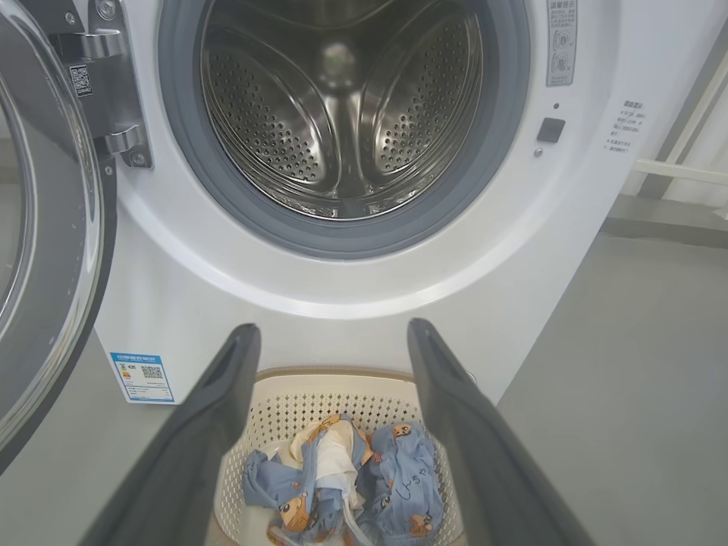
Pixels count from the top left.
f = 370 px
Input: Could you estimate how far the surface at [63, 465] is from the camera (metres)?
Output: 0.47
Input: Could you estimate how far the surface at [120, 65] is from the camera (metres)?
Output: 0.27
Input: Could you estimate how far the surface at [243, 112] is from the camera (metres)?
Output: 0.35
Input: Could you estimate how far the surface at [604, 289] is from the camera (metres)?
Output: 1.00
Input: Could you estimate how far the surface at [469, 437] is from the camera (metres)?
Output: 0.08
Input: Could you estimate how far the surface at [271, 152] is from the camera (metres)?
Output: 0.39
